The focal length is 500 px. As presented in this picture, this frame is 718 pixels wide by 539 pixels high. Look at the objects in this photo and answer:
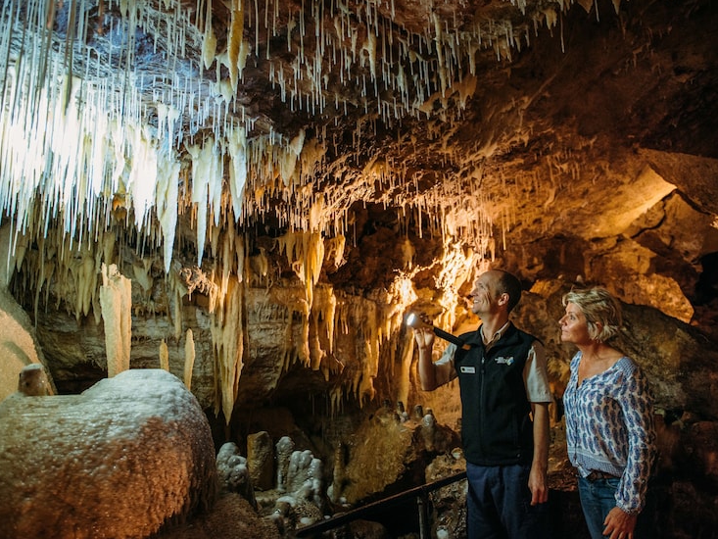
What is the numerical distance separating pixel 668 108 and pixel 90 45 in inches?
235

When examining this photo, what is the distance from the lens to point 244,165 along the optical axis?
551cm

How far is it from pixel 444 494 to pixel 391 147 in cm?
506

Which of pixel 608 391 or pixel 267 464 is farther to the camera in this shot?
pixel 267 464

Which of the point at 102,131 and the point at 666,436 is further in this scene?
the point at 666,436

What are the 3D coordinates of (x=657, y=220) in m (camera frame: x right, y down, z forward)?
(5.82, -0.95, 10.03)

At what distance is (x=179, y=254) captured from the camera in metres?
7.83

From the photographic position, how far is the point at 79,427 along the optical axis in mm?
3073

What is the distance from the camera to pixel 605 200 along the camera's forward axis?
8401mm

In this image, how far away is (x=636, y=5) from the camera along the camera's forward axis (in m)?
4.34

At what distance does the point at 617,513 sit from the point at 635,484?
0.15 metres

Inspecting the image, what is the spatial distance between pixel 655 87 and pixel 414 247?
4221mm

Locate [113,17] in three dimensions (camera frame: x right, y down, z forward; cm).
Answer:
(-176, -181, 355)

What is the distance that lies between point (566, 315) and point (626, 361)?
0.39 metres

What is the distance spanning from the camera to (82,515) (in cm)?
279

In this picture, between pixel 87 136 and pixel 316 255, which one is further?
pixel 316 255

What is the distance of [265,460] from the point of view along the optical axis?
8.50 metres

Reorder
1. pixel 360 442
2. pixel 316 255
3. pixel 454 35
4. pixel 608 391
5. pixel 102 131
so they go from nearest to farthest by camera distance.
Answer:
1. pixel 608 391
2. pixel 454 35
3. pixel 102 131
4. pixel 316 255
5. pixel 360 442

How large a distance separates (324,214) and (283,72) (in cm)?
318

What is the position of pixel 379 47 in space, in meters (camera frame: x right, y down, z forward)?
(0.16, -1.80, 4.10)

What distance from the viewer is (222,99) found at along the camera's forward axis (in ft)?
15.4

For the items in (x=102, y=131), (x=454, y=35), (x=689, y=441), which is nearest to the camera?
(x=454, y=35)

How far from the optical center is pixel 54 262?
7.09 metres
